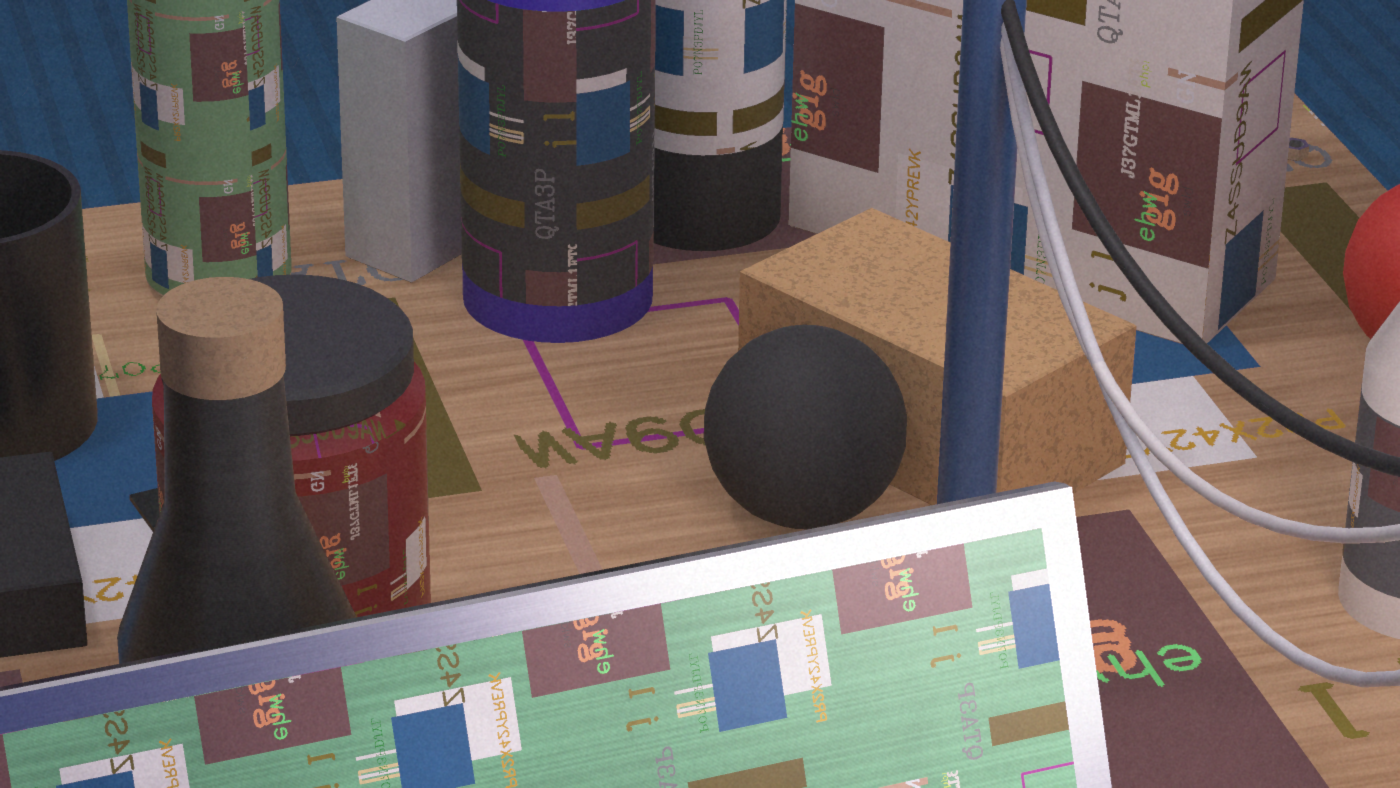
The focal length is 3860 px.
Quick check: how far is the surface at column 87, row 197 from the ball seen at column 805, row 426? 2.10 m.
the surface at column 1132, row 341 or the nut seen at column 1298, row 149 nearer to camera The surface at column 1132, row 341.
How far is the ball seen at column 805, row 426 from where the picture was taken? 1.23 m.
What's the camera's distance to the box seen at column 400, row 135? 1.38 m.
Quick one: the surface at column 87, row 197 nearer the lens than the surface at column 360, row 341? Nope.
